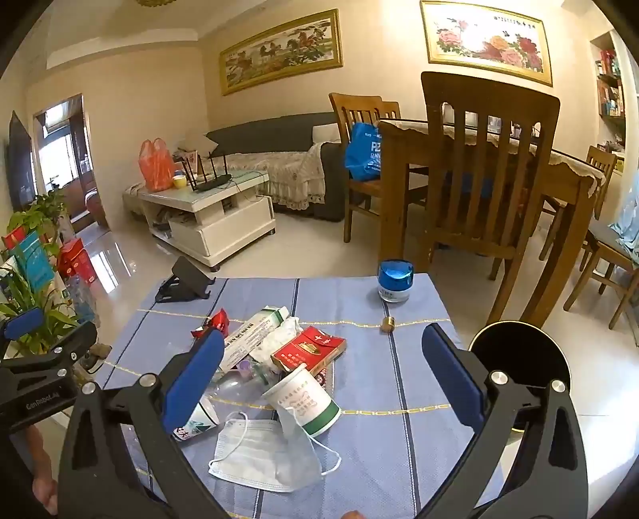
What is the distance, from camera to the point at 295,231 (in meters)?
1.682

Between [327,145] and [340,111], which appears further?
[327,145]

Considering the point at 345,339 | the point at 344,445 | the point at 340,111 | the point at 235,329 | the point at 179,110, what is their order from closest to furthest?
the point at 344,445 < the point at 345,339 < the point at 235,329 < the point at 340,111 < the point at 179,110

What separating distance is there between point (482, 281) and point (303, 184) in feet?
4.312

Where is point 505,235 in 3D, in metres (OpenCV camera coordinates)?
(0.585, -0.071, 0.621)

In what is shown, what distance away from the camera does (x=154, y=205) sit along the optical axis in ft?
5.590

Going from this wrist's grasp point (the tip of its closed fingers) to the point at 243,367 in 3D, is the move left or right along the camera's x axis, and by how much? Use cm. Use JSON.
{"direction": "left", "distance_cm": 10.8}

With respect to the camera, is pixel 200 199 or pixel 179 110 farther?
pixel 179 110

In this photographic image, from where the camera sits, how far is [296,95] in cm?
222.6

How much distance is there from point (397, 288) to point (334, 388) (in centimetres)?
19.5

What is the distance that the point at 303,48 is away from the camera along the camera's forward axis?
6.152ft

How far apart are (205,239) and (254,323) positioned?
1.090m

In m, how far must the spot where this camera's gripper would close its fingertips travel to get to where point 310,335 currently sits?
0.224

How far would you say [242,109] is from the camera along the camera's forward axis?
8.639ft

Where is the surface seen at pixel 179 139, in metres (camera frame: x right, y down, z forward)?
(-2.005, -1.662, 2.723)

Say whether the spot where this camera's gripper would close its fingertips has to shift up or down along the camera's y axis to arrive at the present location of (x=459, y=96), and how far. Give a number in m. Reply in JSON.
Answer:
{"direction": "up", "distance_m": 0.462}

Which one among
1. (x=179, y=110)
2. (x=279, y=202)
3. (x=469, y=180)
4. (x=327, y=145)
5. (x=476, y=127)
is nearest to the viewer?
(x=476, y=127)

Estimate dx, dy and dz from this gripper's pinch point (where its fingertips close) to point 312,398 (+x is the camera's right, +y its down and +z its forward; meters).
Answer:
(-0.011, 0.101, 0.081)

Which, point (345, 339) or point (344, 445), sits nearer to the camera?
point (344, 445)

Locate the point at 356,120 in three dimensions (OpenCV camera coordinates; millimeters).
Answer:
(193, -778, 1232)

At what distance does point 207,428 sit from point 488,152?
85.7 cm

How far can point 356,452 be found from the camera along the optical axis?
8.08 inches

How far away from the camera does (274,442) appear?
220mm

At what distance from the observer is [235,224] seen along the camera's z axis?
1.414m

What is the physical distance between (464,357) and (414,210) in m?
1.852

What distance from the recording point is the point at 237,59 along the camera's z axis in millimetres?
2251

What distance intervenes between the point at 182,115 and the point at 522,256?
152.63 inches
